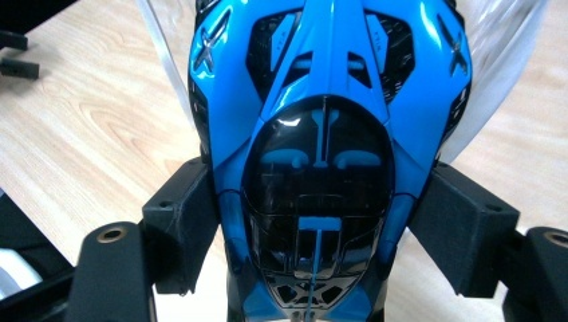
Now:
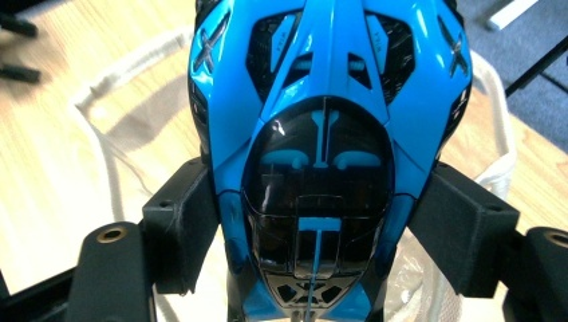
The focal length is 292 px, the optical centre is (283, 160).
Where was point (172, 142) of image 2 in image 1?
hidden
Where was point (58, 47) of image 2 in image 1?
[50, 51]
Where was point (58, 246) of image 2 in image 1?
[91, 190]
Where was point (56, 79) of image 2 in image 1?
[55, 72]
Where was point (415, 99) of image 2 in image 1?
moved
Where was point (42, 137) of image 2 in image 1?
[52, 115]
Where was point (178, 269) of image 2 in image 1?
on the gripper
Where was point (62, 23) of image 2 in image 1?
[49, 34]
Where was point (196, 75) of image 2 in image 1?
moved
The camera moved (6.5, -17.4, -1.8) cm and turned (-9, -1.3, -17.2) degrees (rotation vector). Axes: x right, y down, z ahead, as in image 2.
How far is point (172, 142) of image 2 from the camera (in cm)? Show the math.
In image 1: hidden, so can't triangulate
Depth ≈ 38.0 cm
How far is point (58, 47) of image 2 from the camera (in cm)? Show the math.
In image 1: (50, 51)
Lens distortion: small
Without the rotation = (50, 51) rotated by (9, 1.3, 17.2) degrees = (92, -73)
Shift in y = -73 - 47 = -120 px
Pixels from centre = -73 - 160 = -233 px
Depth = (focal length × move down - pixels from centre × move ahead) / shift = (292 × (-17.4) - (-233) × (-1.8)) / (-120) = (-5080.8 - 419.4) / (-120) = -5500.2 / (-120) = 45.8 cm
